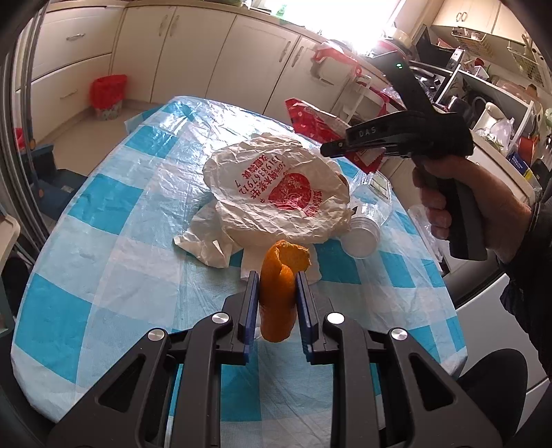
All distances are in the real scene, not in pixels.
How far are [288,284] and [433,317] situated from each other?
239mm

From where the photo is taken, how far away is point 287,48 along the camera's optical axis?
83.6 cm

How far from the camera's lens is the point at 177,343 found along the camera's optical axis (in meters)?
0.066

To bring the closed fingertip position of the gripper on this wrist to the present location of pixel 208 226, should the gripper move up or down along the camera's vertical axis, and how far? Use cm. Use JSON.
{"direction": "up", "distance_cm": 3.3}

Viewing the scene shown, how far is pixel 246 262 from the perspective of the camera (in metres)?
0.151

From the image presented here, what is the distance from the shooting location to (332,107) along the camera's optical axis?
42.69 inches

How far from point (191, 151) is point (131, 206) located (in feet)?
0.365

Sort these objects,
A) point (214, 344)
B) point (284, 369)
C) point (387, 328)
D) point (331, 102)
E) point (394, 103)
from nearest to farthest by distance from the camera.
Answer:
point (214, 344)
point (284, 369)
point (387, 328)
point (394, 103)
point (331, 102)

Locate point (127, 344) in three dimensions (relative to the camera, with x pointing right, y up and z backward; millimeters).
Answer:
(-83, -68, -84)

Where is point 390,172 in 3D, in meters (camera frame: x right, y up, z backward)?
(0.654, 0.293, -1.046)

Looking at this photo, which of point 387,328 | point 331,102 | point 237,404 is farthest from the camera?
point 331,102

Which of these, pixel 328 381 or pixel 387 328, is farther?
pixel 387 328

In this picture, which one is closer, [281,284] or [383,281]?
[281,284]

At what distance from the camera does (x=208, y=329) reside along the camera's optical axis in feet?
0.223

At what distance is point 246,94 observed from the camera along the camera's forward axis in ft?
3.397

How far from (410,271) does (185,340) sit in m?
0.285

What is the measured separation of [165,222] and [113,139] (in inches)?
40.48

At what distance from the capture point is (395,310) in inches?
7.28

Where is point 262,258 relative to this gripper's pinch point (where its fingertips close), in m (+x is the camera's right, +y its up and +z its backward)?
(-0.008, 0.009, -0.026)

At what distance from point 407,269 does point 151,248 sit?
296mm

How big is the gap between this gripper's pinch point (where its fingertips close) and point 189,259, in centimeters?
6.2

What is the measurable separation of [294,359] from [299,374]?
0.45 inches

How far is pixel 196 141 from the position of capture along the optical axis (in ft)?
0.808

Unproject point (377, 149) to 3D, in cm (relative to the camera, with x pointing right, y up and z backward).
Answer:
(11.2, 8.1, -20.0)

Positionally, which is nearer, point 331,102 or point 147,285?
point 147,285

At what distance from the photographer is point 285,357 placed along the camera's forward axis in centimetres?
11.9

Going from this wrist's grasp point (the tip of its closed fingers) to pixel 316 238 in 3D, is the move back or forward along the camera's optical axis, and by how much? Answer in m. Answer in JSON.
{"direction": "forward", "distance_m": 0.032}
